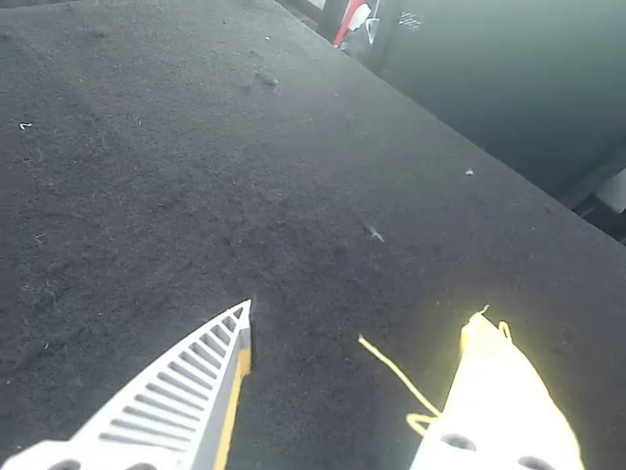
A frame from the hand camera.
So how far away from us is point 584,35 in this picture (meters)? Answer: The depth is 0.548 m.
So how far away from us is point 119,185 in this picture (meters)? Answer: The depth is 0.264 m.
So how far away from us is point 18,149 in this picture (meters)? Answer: The depth is 0.261 m.
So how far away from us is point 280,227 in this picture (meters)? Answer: The depth is 0.279 m.
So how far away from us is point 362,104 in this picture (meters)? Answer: The depth is 0.407 m.
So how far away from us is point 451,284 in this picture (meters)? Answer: The depth is 0.291 m.
